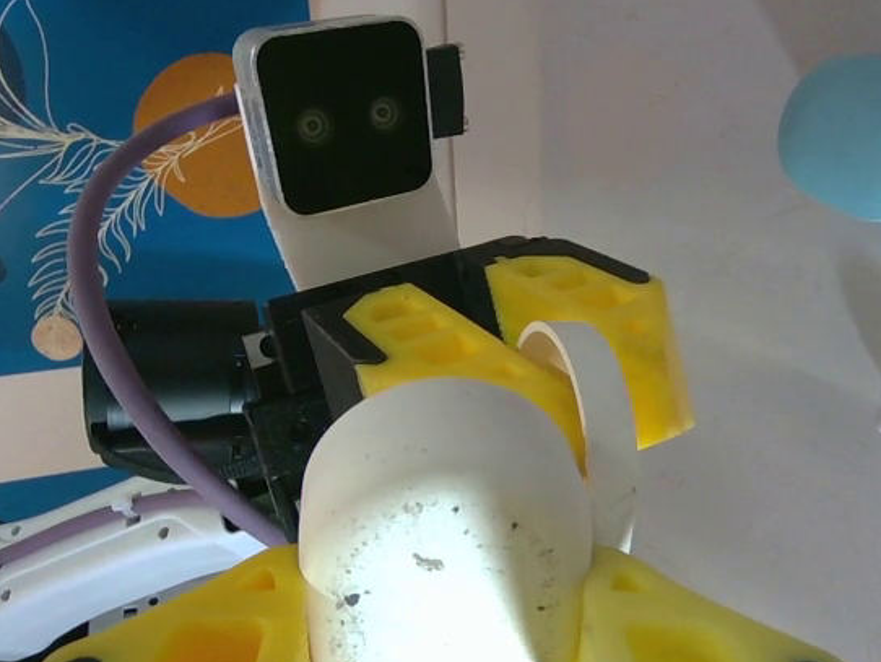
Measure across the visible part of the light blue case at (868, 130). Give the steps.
Physical size ~ 4.4 cm
Opposite edges: (868, 56), (868, 220)
Size in the image = 220 - 56 = 164 px
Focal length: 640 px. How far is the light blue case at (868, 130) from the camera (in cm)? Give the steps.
Distance from the camera = focal length * physical size / size in the image = 640 * 4.4 / 164 = 17.2 cm
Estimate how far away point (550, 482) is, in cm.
7.4
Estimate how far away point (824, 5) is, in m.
0.211
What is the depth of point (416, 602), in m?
0.071
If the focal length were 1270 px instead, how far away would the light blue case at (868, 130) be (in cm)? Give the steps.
Distance from the camera = focal length * physical size / size in the image = 1270 * 4.4 / 164 = 34.1 cm
